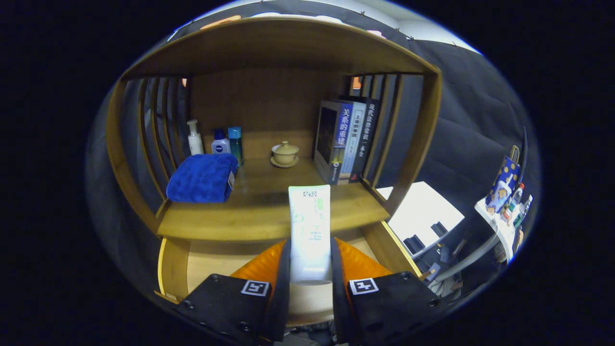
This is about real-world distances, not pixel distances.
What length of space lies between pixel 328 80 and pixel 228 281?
1.909 ft

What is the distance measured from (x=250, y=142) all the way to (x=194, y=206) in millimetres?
308

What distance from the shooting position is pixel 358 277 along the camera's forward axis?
7.6cm

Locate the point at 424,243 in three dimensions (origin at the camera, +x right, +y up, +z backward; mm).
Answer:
(406, -263, -408)

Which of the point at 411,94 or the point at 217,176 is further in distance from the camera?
the point at 411,94

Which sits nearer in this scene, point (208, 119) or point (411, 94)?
point (208, 119)

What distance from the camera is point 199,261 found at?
289 mm

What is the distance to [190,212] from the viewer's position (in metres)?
0.277

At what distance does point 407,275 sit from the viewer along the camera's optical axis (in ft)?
0.199

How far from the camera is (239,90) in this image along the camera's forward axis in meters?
0.378

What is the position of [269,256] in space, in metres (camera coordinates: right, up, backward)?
(-0.034, -0.072, -0.110)

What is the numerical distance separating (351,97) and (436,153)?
118.3 cm

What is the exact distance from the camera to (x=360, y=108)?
0.310 meters

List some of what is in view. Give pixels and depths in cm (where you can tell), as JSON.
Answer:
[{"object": "white pump bottle", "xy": [194, 137], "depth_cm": 36.5}, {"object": "small blue-capped bottle", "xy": [220, 142], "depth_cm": 40.3}, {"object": "pale wooden drawer", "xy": [173, 269]}, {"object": "saucer", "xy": [284, 166], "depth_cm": 49.1}, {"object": "folded blue towel", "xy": [202, 178], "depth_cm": 29.9}]

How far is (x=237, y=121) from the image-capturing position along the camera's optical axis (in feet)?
1.452

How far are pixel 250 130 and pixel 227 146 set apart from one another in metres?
0.105

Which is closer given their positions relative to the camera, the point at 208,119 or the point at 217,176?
the point at 217,176

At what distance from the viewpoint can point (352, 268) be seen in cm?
8.9
